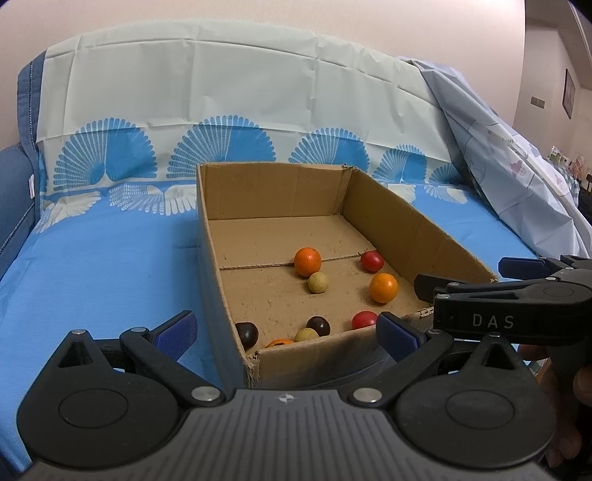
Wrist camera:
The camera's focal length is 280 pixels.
how far is the blue-sheeted bed at pixel (103, 266) from the surface at (488, 113) in real life 1188 mm
the surface at (326, 328) vs the blue-sheeted bed at pixel (103, 266), which is further away the blue-sheeted bed at pixel (103, 266)
Need depth of the surface at (355, 54) from the camera. 660 mm
Measure the surface at (374, 289) to the surface at (355, 54), straight line. 716 mm
How much distance separates the camera from the surface at (313, 171)? 472 mm
80 mm — is the surface at (256, 360) closer than that to the camera? nope
